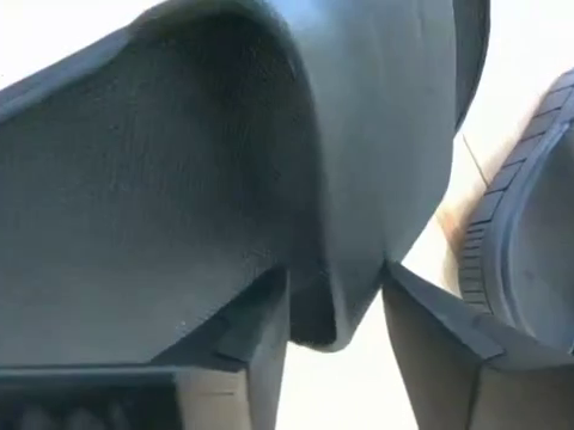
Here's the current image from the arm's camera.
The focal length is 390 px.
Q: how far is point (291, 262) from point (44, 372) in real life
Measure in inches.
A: 3.0
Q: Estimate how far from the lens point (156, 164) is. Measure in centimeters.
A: 11.1
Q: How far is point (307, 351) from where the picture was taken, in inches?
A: 6.0
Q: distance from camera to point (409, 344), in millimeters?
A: 87
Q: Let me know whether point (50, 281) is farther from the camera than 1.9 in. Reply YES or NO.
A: YES
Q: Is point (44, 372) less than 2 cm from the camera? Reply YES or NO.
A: NO
